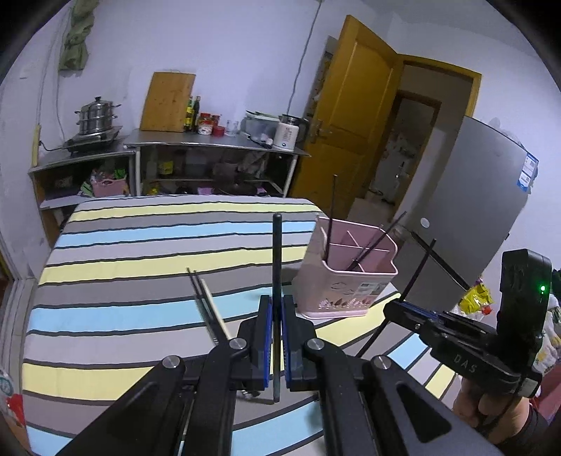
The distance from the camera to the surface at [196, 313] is 29.8cm.
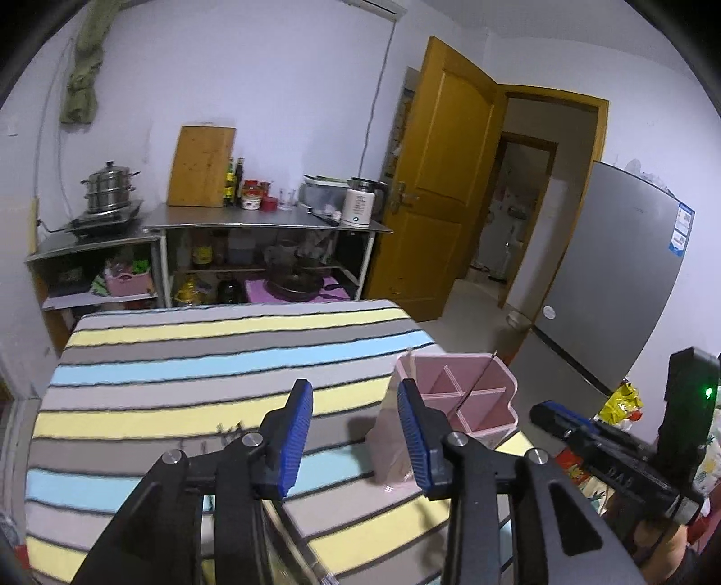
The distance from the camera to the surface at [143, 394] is 29.6cm.
